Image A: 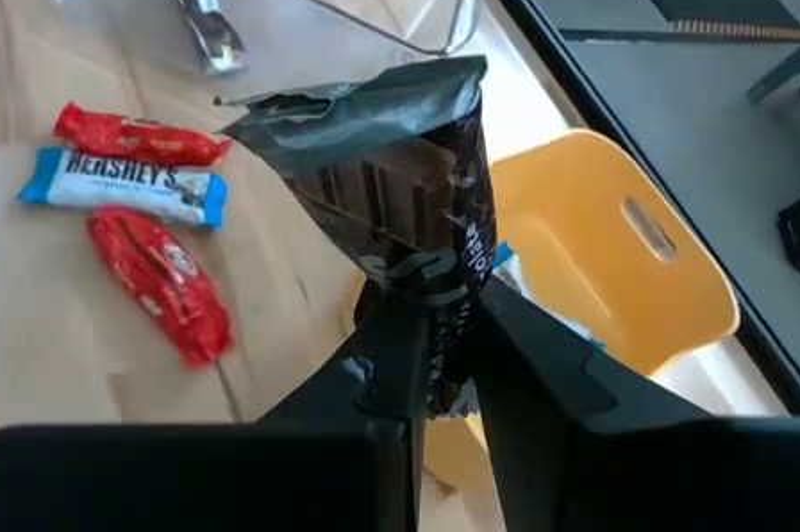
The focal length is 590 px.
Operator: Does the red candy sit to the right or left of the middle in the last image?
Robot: left
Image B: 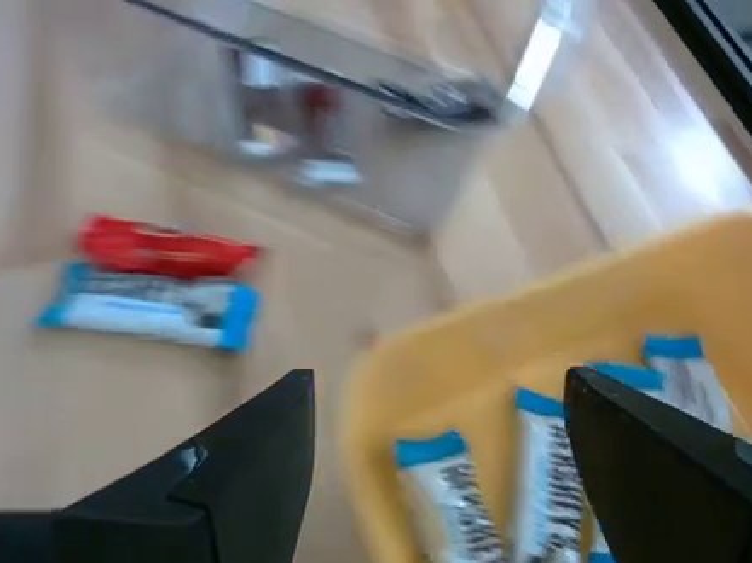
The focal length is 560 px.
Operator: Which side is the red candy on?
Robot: left
